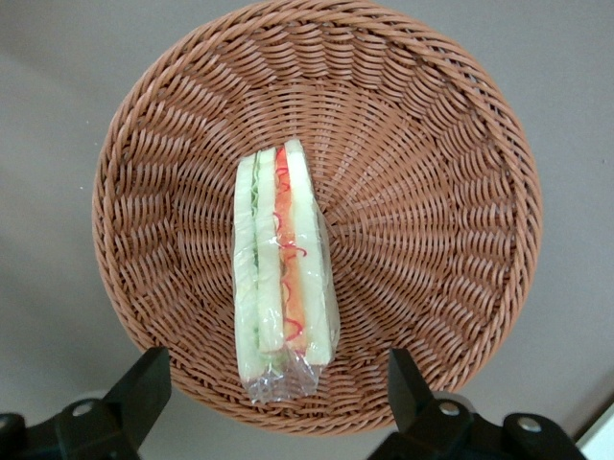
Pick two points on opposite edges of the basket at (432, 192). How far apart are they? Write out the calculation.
Physical size ≈ 28.9 cm
Opposite edges: (92, 217), (541, 217)
Size in the image = 541 - 92 = 449 px
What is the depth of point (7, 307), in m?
0.330
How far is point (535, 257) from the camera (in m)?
0.230
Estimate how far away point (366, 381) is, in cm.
28.3
